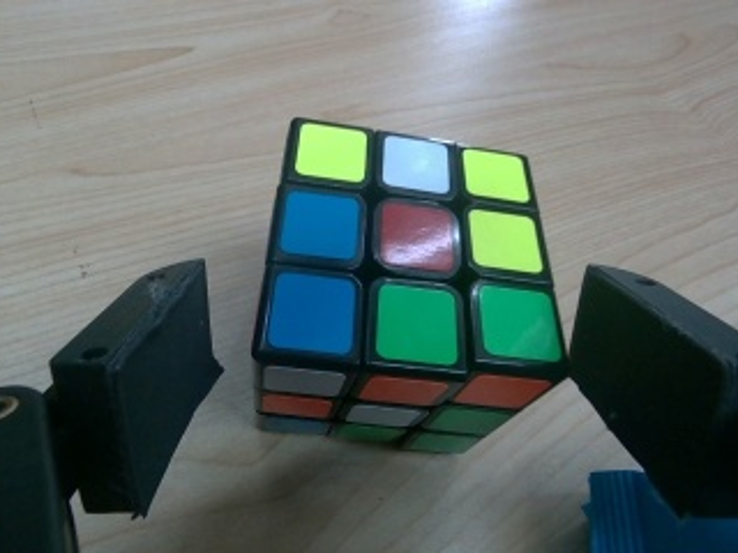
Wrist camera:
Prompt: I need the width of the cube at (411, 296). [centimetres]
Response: My estimate is 4.8 cm.

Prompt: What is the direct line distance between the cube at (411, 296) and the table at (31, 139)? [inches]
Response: 6.1 in

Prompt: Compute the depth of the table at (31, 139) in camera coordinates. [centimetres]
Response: It's about 16.8 cm away.

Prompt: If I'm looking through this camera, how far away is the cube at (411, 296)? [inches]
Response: That's 3.2 in.

